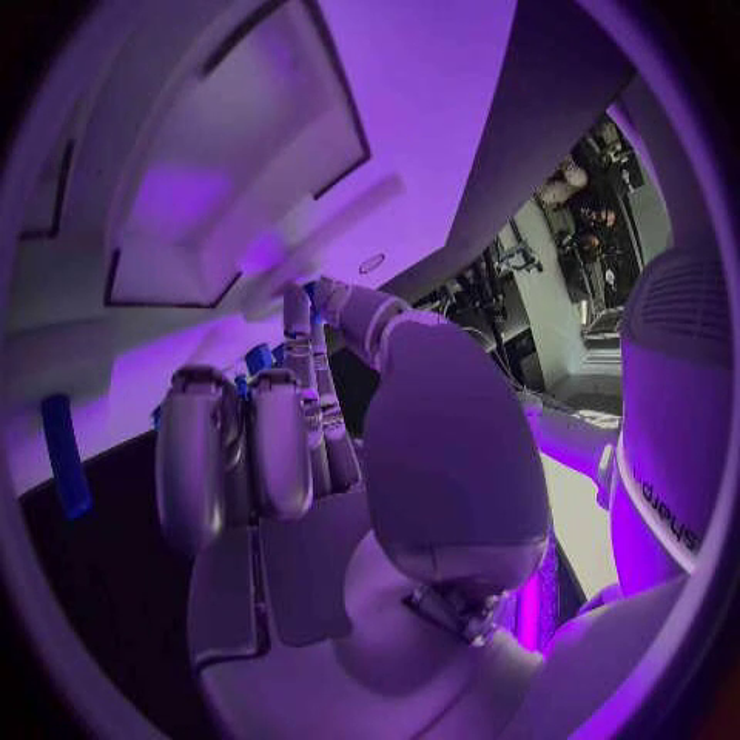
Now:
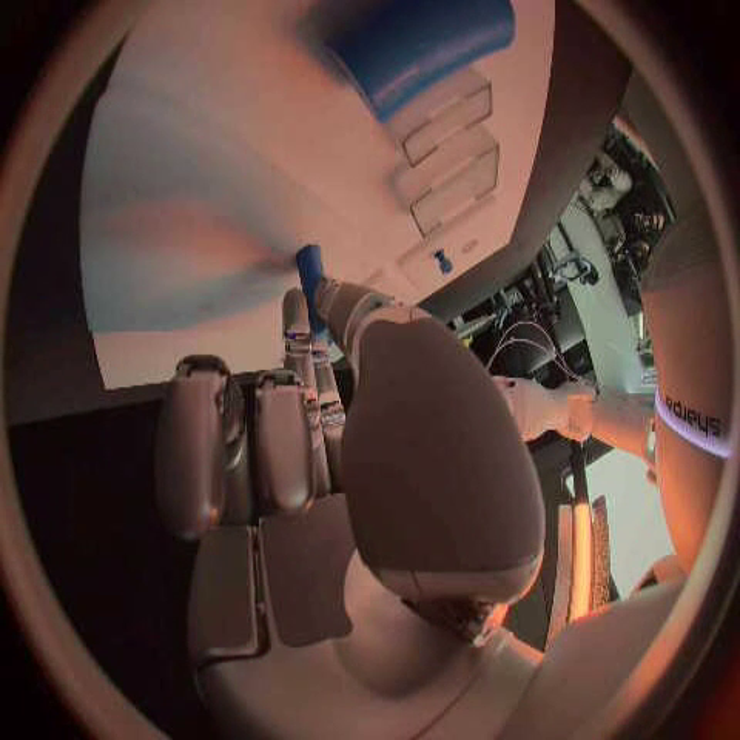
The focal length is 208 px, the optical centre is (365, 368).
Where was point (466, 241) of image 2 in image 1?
[364, 256]
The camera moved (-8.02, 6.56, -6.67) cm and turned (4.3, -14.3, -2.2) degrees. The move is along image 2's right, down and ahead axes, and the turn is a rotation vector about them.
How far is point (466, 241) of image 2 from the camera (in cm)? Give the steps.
Match in image 1: (364, 256)
Lens distortion: too large to triangulate
Depth: about 21.0 cm
